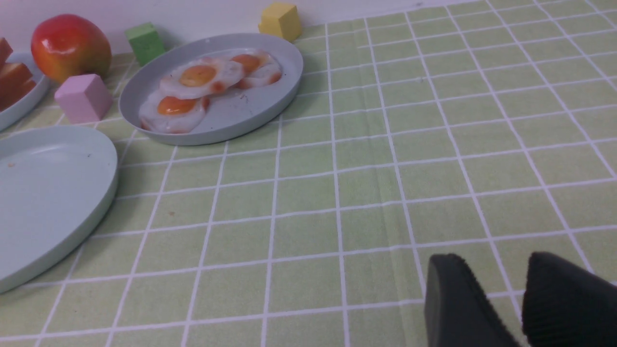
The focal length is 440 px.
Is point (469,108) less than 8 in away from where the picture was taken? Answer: no
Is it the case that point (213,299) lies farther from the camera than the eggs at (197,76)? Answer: no
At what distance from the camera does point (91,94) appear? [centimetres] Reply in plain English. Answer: Along the camera's viewing axis, point (91,94) is 45 cm out.
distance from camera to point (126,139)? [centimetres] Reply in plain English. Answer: Point (126,139) is at a depth of 42 cm.
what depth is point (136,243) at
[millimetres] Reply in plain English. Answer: The distance between the lens and point (136,243) is 324 mm.
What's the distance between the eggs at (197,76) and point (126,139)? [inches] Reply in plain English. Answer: Straight-line distance, the eggs at (197,76) to point (126,139): 4 in.
